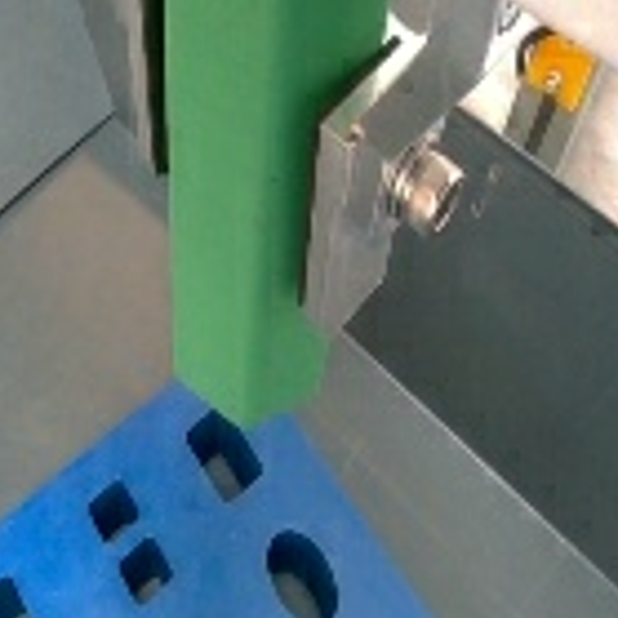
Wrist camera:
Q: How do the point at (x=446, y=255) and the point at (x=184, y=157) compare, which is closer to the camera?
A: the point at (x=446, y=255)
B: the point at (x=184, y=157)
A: B
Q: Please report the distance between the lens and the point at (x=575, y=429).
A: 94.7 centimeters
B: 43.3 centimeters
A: B
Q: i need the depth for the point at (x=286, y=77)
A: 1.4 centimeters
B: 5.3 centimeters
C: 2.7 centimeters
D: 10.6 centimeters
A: D
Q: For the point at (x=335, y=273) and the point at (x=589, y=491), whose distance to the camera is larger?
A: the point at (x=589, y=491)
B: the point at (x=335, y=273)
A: A
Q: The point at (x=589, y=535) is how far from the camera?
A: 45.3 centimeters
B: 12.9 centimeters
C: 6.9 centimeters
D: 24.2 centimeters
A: A
